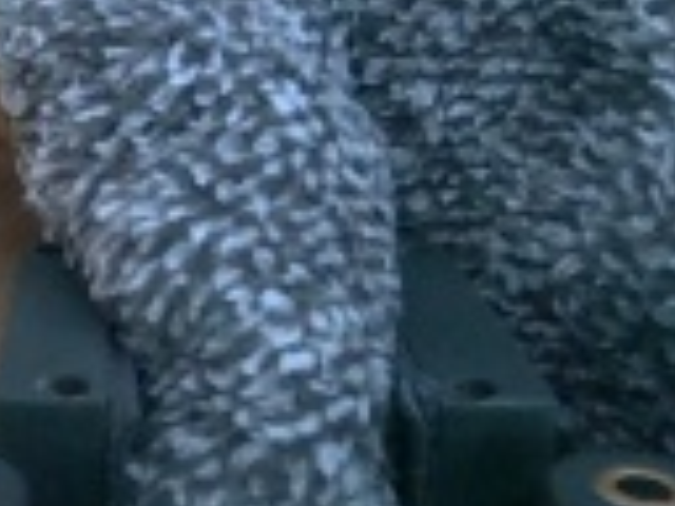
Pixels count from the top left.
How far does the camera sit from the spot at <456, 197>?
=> 0.107 meters
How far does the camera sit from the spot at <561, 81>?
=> 0.107 meters
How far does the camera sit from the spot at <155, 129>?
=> 0.092 meters
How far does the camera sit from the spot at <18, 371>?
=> 0.081 meters
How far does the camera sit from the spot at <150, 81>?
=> 0.093 meters
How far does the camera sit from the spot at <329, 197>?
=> 0.091 meters
